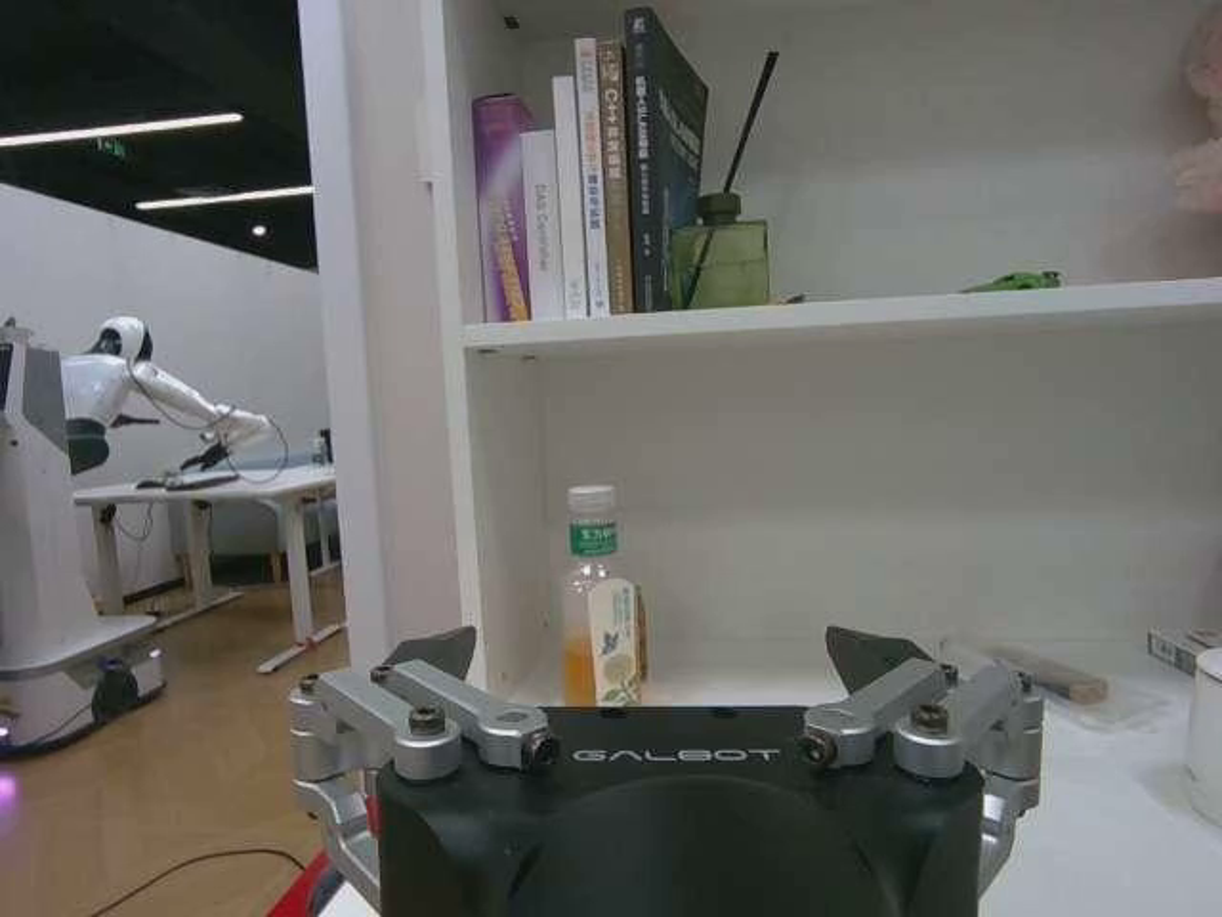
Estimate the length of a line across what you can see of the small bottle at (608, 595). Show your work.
Actual size ≈ 6.2 cm
Edges: (564, 596), (636, 595)
Apparent size = √((636 − 564)² + (596 − 595)²) = 72 px
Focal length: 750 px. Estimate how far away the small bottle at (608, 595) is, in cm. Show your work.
Distance = focal length × actual size / apparent size = 750 × 6.2 / 72 = 64.6 cm
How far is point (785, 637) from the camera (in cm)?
84.9
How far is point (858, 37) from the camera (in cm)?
77.1
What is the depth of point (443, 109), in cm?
60.3
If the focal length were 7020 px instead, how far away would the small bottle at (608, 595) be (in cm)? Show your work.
Distance = focal length × actual size / apparent size = 7020 × 6.2 / 72 = 604.5 cm
